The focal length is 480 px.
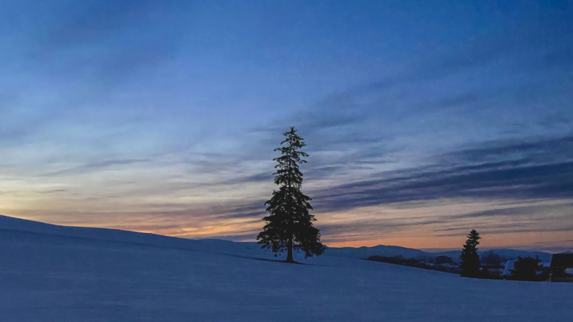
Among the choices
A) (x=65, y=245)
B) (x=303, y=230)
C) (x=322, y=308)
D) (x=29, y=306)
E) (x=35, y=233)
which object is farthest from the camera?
(x=303, y=230)

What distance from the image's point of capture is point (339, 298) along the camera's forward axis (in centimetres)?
1486

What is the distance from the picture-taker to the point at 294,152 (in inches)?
1631

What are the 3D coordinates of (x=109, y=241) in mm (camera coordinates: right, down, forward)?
(-12879, 5899, 35031)

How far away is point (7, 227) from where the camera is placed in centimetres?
3516

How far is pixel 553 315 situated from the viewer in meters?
12.9

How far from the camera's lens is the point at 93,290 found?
13.3 m

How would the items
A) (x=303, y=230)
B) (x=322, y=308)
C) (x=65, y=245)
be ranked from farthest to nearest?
(x=303, y=230) → (x=65, y=245) → (x=322, y=308)

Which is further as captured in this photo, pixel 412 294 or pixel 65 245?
pixel 65 245

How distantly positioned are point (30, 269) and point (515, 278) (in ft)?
185

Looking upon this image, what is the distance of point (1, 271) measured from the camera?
16.0m

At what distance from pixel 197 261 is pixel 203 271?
616 centimetres

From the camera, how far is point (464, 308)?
13586 millimetres

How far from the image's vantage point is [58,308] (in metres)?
10.4

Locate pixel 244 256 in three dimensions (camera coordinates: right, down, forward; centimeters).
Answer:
(-379, 855, 4303)

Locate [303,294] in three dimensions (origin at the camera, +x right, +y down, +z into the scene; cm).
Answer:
(54, 440, 1582)

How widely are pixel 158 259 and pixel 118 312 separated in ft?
51.7

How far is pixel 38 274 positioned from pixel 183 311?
312 inches

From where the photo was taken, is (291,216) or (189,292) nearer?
(189,292)

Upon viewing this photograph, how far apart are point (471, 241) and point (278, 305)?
212ft

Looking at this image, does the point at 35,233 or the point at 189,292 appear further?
the point at 35,233

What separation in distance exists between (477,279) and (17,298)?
28.7 metres

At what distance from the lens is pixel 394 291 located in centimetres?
1845
